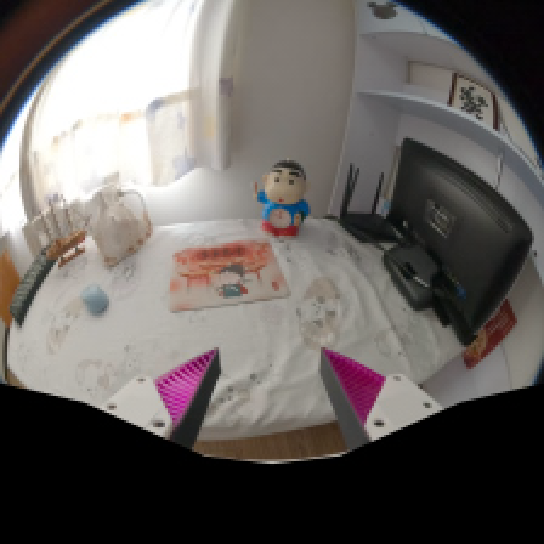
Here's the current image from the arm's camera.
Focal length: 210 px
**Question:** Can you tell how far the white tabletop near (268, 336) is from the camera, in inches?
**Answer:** ~15.2 in

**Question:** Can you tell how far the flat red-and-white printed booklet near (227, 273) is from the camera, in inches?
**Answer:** ~19.4 in

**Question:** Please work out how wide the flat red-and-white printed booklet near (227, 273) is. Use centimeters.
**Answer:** ~25.8 cm

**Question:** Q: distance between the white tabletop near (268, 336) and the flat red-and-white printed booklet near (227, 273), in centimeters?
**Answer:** ~18.7 cm

